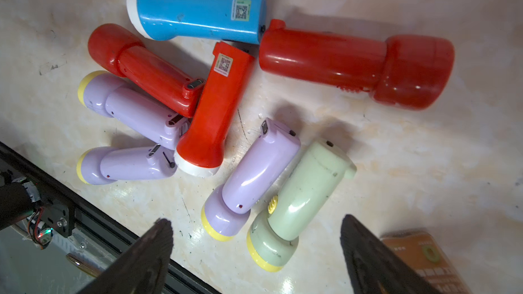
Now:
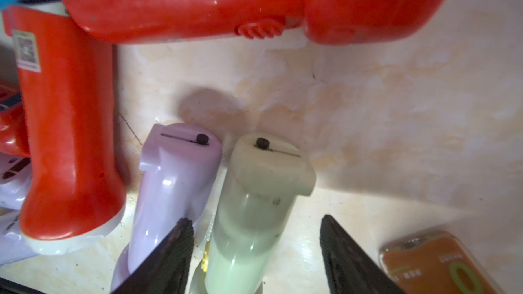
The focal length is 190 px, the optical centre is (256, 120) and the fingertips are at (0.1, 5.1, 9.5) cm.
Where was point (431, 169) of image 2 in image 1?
[422, 188]
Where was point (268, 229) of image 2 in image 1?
[325, 190]
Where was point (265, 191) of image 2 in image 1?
[330, 167]
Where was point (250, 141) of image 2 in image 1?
[323, 141]
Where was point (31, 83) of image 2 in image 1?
[219, 80]
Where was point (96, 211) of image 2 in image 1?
[216, 158]
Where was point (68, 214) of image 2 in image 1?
[206, 154]
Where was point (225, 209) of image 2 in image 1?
[302, 173]
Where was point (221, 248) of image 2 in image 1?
[292, 196]
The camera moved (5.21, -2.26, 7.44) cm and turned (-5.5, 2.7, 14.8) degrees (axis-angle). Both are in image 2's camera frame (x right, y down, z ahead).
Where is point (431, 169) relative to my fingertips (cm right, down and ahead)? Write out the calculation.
Match in image 1: (422, 188)
Lens distortion: small, but non-square pixels can throw off triangulation
Depth ≈ 9.7 cm
Right of the camera = (x − centre x) × depth / focal length = (431 − 256) × 9.7 / 190 = 8.9 cm
Down from the camera = (y − centre y) × depth / focal length = (169 − 120) × 9.7 / 190 = 2.5 cm
From the fingertips = (right, down, depth) − fingertips = (8.9, 2.5, 9.7) − (0.1, 5.1, 9.5) = (8.8, -2.6, 0.2) cm
Between the fingers? no
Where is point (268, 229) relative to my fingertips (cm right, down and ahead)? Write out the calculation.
Match in image 1: (325, 190)
Lens distortion: small
Without the rotation = (325, 190) rotated by (5.5, -2.7, -14.8) degrees = (326, 151)
Disparity in y = 151 − 229 = -78 px
Pixels from centre = 151 − 120 = 31 px
Depth = (focal length × move down − pixels from centre × move ahead) / disparity = (190 × (-2.26) − 31 × 7.44) / (-78) = (-429.4 − 230.64) / (-78) = -660.04 / (-78) = 8.5 cm
Right of the camera ≈ 0.6 cm
Down from the camera ≈ 4.5 cm
From the fingertips = (right, down, depth) − fingertips = (0.6, 4.5, 8.5) − (0.1, 5.1, 9.5) = (0.5, -0.6, -1.0) cm
Between the fingers? yes
